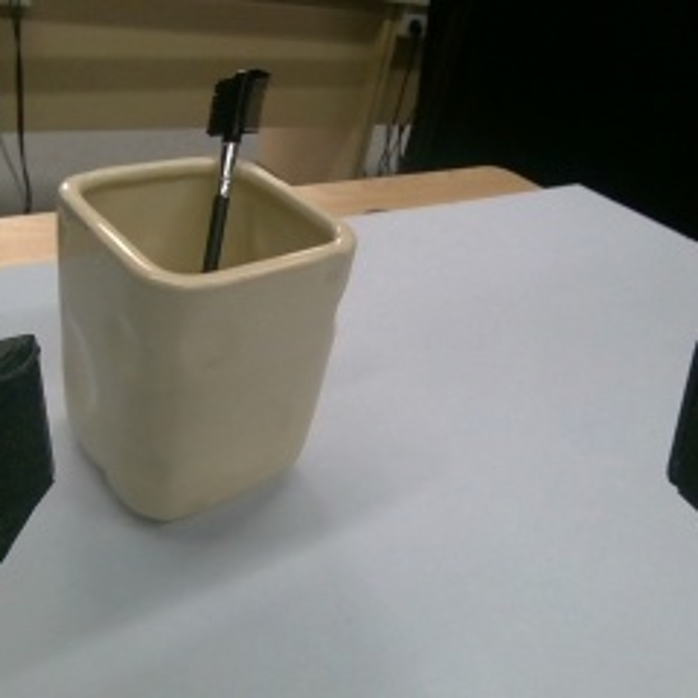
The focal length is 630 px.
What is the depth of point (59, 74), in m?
1.429
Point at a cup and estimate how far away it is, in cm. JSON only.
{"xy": [196, 347], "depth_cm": 18.2}
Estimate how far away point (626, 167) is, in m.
1.205
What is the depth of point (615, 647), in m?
0.226
